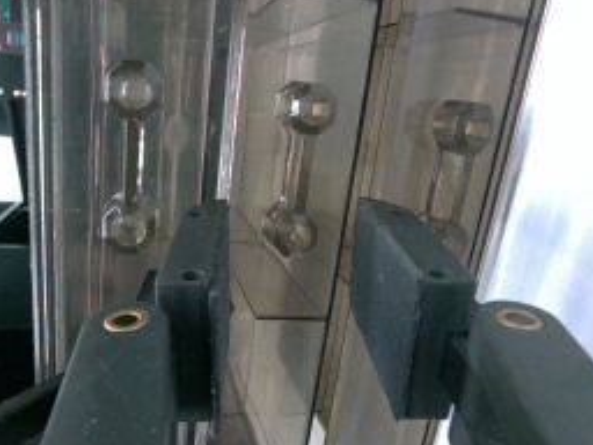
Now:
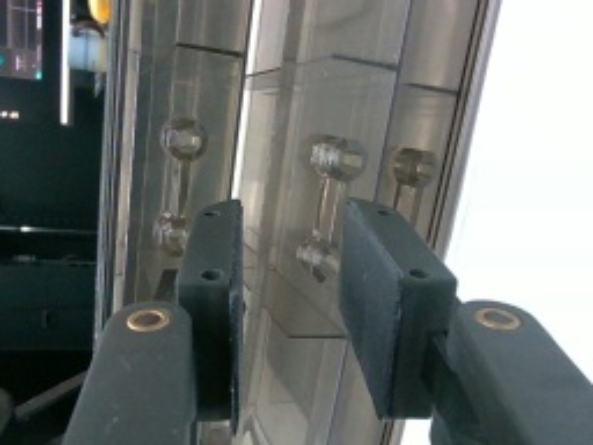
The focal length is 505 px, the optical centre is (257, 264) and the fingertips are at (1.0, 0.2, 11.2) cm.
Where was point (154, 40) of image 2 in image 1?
out of view
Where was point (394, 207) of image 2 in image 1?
[429, 188]
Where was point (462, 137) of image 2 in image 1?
[527, 84]
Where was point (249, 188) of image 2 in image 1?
[226, 156]
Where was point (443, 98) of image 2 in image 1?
[504, 29]
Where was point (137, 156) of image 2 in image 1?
[71, 116]
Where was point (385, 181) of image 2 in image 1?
[421, 147]
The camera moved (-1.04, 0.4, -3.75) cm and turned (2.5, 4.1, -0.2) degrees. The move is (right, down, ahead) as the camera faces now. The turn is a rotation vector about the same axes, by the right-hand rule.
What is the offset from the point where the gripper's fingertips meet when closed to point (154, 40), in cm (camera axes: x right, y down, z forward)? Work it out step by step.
Match in image 1: out of view, so can't triangulate
Estimated depth ≈ 12.7 cm
Right of the camera = (x - centre x) · depth / focal length = (154 - 257) · 12.7 / 505 = -2.6 cm
Down from the camera = (y - centre y) · depth / focal length = (40 - 264) · 12.7 / 505 = -5.6 cm
From the fingertips = (right, down, depth) - fingertips = (-2.6, -5.6, 12.7) - (1.0, 0.2, 11.2) = (-3.6, -5.8, 1.5) cm
Would the fingertips close on that exact spot? no
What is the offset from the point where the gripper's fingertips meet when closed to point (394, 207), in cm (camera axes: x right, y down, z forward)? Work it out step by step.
Match in image 1: (429, 188)
Lens distortion: small
Corrected for the turn = (429, 188) rotated by (-2.5, -4.1, 0.2) degrees = (389, 212)
Shift in x = 389 - 394 = -5 px, too small to triangulate
Estimated depth ≈ 15.2 cm
Right of the camera = (x - centre x) · depth / focal length = (394 - 257) · 15.2 / 505 = 4.1 cm
Down from the camera = (y - centre y) · depth / focal length = (207 - 264) · 15.2 / 505 = -1.7 cm
From the fingertips = (right, down, depth) - fingertips = (4.1, -1.7, 15.2) - (1.0, 0.2, 11.2) = (3.1, -1.9, 4.0) cm
Would the fingertips close on that exact spot? no
